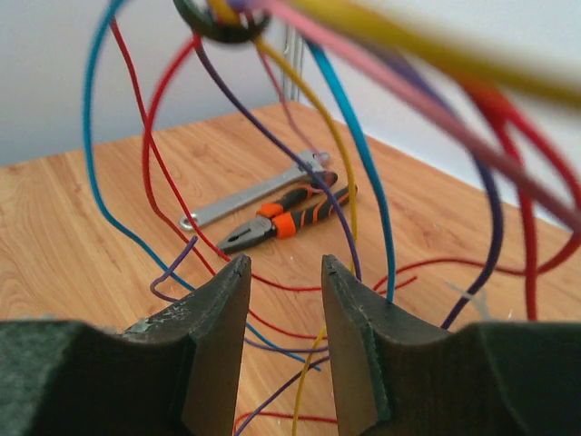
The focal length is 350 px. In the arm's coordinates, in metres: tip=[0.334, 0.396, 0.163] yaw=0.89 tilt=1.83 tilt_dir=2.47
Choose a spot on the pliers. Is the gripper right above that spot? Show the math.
Pliers: at (273, 222)
Spot straight below the gripper: (264, 426)
Gap right in the image ≈ 0.000 m
Gap up in the image ≈ 0.197 m
Image right, in the arm's axes = (cos(yaw), sin(yaw)) = (cos(0.89), sin(0.89)) = (0.629, 0.777)
Image up, in the arm's axes = (-sin(yaw), cos(yaw)) = (-0.777, 0.629)
Move = gap right × image right + gap up × image up = 0.000 × (0.629, 0.777) + 0.197 × (-0.777, 0.629) = (-0.153, 0.124) m
New position = tip + move = (0.334, 0.396) + (-0.153, 0.124) = (0.181, 0.520) m
Distance to move = √((-0.153)² + 0.124²) = 0.197 m
Lined up (within 0.02 m)? 0.197 ≥ 0.02, so no
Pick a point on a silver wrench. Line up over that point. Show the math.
Silver wrench: at (204, 215)
Spot straight below the gripper: (264, 426)
Gap right in the image ≈ -0.079 m
Gap up in the image ≈ 0.218 m
Image right, in the arm's axes = (cos(yaw), sin(yaw)) = (cos(0.89), sin(0.89)) = (0.629, 0.777)
Image up, in the arm's axes = (-sin(yaw), cos(yaw)) = (-0.777, 0.629)
Move = gap right × image right + gap up × image up = -0.079 × (0.629, 0.777) + 0.218 × (-0.777, 0.629) = (-0.219, 0.076) m
New position = tip + move = (0.334, 0.396) + (-0.219, 0.076) = (0.115, 0.472) m
Distance to move = √((-0.219)² + 0.076²) = 0.232 m
Lined up before moving (within 0.02 m)? 0.232 ≥ 0.02, so no
